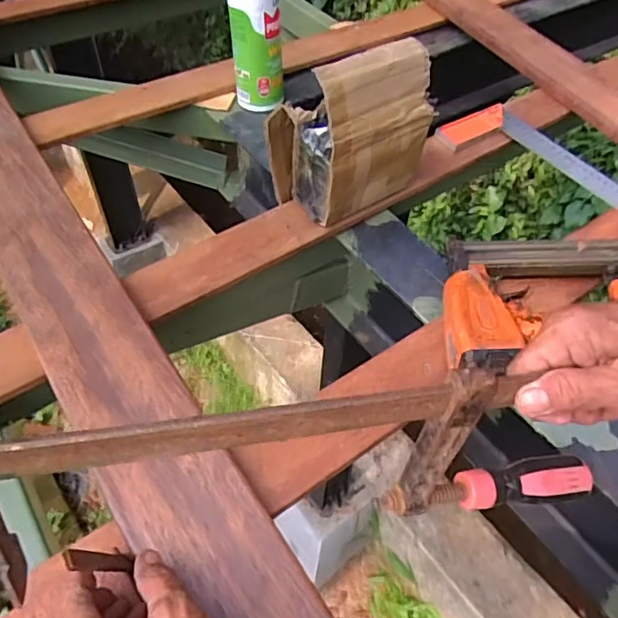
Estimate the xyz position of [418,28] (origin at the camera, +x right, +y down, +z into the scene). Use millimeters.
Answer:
(189, -484, 929)

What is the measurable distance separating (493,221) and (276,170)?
7.306ft

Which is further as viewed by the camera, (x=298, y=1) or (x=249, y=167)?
(x=298, y=1)

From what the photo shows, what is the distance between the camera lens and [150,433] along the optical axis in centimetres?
24.7

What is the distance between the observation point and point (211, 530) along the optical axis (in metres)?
0.387

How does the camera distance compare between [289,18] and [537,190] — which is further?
[537,190]

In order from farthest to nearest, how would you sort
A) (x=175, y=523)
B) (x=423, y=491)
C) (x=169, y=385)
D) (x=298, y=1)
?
(x=298, y=1)
(x=169, y=385)
(x=175, y=523)
(x=423, y=491)

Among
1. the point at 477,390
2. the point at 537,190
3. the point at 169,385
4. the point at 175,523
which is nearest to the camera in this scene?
the point at 477,390

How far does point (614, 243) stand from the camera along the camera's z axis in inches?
21.70

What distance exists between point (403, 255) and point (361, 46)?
447 millimetres

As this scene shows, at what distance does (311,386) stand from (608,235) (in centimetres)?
218.3

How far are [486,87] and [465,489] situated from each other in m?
0.939

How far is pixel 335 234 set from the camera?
623 millimetres

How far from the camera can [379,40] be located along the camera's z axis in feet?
2.906

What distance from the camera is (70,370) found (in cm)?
46.0

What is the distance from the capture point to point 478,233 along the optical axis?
2.786 metres

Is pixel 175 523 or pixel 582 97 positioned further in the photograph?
pixel 582 97

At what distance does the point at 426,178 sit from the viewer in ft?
2.180

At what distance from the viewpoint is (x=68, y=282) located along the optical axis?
51.5 cm

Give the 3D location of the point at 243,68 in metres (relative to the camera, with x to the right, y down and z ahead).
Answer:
(-0.085, -0.317, 0.720)

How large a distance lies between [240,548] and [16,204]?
0.424 metres

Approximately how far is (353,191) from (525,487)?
0.335 m

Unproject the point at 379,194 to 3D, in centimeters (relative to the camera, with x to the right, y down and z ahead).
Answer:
(7.9, -12.8, 61.1)
